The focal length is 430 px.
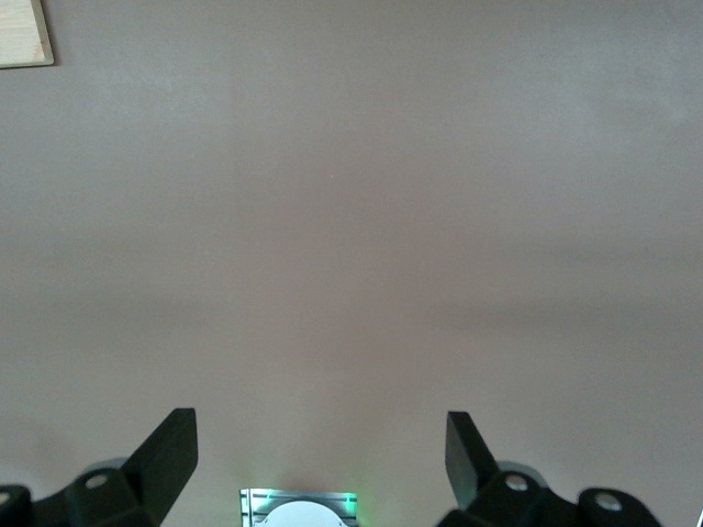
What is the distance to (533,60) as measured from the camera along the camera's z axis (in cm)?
51.7

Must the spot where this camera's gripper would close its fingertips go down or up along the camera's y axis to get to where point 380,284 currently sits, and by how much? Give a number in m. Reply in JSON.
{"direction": "up", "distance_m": 0.032}

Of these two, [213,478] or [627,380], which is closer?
[627,380]

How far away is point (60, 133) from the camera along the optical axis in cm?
55.4

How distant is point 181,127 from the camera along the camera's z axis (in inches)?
21.60

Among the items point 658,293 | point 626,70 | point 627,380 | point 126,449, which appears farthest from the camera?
point 126,449

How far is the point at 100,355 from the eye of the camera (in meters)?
0.644

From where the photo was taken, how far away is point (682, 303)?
599 millimetres

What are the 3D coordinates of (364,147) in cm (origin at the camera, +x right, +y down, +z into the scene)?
(1.3, -15.2, 55.0)

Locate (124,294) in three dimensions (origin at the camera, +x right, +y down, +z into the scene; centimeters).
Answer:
(-33.4, 4.3, 61.5)

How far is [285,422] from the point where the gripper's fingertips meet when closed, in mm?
548

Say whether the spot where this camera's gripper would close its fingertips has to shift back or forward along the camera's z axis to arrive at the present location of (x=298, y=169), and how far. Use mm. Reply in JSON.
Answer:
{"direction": "forward", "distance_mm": 396}

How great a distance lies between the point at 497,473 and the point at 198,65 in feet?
1.855

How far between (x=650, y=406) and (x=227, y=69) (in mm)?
778

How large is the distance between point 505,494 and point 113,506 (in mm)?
91

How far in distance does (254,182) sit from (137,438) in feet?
1.523

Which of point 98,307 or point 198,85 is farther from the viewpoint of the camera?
point 98,307

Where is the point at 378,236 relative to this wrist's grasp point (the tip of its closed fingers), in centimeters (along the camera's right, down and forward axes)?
(4.4, -9.9, 41.9)

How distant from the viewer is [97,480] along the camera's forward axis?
103 millimetres

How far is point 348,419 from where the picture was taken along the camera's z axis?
2.184ft

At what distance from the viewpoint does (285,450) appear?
0.685 m

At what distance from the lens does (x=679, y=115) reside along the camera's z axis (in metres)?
0.530

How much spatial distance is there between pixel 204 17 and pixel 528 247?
50.9 cm

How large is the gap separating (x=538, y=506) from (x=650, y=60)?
607 mm

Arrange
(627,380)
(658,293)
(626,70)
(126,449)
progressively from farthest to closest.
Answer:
(126,449), (627,380), (658,293), (626,70)

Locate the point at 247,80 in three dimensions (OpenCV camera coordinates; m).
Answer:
(-0.134, -0.232, 0.531)

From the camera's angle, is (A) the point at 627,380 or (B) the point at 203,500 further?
(B) the point at 203,500
